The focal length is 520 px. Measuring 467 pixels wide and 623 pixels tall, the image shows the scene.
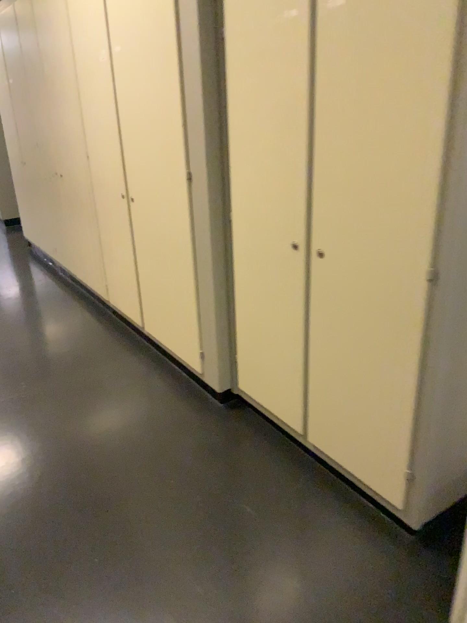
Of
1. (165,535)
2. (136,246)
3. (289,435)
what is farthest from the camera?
(136,246)

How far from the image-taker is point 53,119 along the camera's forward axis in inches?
149

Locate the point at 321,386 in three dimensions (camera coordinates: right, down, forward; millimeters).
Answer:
(337, 312, 1963)

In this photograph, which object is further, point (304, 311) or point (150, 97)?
point (150, 97)

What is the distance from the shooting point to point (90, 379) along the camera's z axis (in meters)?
2.90

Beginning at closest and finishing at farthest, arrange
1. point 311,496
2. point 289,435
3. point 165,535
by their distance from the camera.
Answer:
point 165,535 → point 311,496 → point 289,435

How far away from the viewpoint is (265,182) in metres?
1.96

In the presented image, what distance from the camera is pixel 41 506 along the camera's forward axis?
2008mm

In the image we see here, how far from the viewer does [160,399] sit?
8.82 ft

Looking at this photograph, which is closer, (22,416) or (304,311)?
(304,311)

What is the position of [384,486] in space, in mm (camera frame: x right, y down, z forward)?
(522, 626, 1777)

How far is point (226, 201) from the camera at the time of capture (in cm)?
218

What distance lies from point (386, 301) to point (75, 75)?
2.48 meters

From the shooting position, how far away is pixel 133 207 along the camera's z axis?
290 cm

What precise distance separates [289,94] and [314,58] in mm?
162

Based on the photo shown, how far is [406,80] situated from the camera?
1.34m

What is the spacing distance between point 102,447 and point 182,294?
32.3 inches

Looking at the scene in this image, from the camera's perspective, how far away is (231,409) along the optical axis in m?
2.58

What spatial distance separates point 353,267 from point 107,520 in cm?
128

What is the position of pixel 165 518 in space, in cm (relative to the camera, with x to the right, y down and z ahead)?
(-25, 79, 192)

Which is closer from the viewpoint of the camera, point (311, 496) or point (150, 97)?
point (311, 496)

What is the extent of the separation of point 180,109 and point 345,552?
1.82m

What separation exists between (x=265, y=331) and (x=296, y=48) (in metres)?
1.08
